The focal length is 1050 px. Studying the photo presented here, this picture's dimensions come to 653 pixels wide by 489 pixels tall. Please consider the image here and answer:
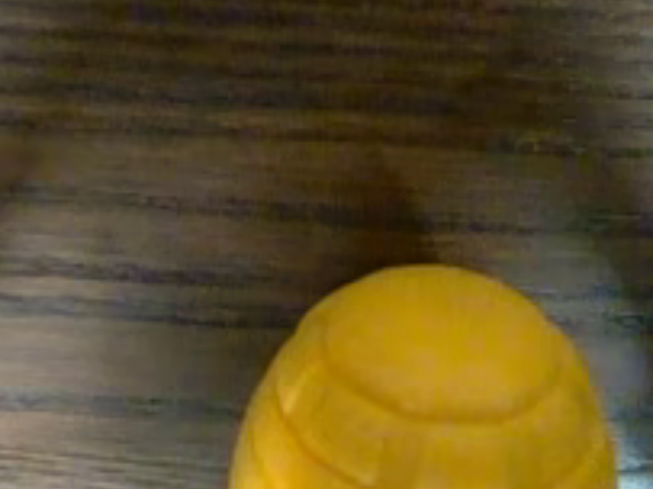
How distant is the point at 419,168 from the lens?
3.30 inches

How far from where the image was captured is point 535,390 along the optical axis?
6.9 centimetres

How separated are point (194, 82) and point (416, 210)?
21 millimetres

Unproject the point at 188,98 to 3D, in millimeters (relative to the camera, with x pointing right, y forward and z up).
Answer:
(-11, 81, 11)

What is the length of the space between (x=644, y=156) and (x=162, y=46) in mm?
39

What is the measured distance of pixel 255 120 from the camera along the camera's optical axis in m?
0.08

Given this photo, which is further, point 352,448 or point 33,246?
point 33,246

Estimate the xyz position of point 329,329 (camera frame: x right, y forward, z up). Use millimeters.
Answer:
(0, 70, -6)

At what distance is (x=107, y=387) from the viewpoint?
94 millimetres

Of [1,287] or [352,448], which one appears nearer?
[352,448]

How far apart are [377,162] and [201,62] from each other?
0.02 metres

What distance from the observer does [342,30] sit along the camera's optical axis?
0.08 meters

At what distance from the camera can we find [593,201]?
86mm

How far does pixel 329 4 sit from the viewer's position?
7.7cm

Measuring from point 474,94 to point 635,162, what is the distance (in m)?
0.01

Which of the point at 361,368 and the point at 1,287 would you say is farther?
the point at 1,287

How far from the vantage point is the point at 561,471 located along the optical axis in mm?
68

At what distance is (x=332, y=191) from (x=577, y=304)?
0.02 metres

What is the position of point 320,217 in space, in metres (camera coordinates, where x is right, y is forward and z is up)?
(-0.001, 0.086, 0.002)

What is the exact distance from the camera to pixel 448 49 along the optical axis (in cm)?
7.9

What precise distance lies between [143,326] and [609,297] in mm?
40
